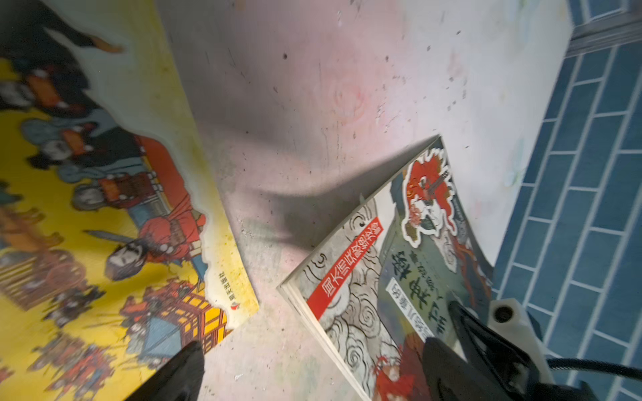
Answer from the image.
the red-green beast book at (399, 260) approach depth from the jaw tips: 3.3 inches.
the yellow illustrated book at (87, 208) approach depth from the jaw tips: 0.7 inches.
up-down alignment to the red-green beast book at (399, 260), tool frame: Down: 0.9 inches.
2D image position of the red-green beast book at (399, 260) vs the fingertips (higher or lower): Higher.
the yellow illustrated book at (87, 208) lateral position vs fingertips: Left: 3.6 inches.
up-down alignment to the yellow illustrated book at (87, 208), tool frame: Up: 2.0 inches.
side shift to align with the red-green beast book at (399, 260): Right: 2.7 inches.
